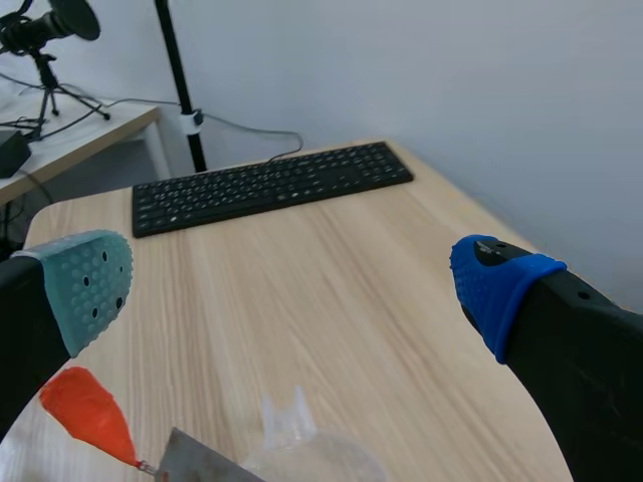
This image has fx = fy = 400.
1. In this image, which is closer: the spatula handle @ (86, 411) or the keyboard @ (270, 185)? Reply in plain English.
The spatula handle is the nearer one.
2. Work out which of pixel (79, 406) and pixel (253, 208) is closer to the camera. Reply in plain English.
It looks like pixel (79, 406) is nearer.
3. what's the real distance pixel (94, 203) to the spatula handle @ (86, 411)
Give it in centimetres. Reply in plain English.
About 50.5cm, straight-line.
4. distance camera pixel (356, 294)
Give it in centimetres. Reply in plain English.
Its depth is about 42.8cm.
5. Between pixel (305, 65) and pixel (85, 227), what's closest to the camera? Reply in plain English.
Pretty sure it's pixel (85, 227).
